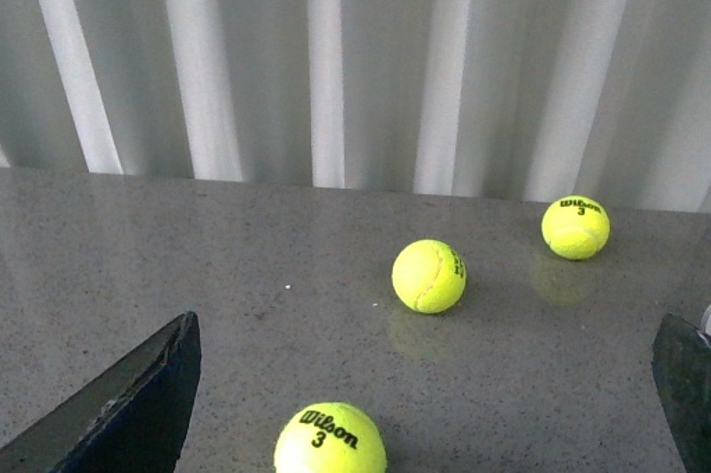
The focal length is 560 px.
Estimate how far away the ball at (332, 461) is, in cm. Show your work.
True size ~ 6.6 cm
Opposite edges: (275, 461), (385, 461)
Size in the image = 385 - 275 = 110 px
Depth = focal length * true size / size in the image = 560 * 6.6 / 110 = 33.6 cm
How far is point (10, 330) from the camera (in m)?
0.467
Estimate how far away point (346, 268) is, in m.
0.567
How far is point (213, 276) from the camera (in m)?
0.543
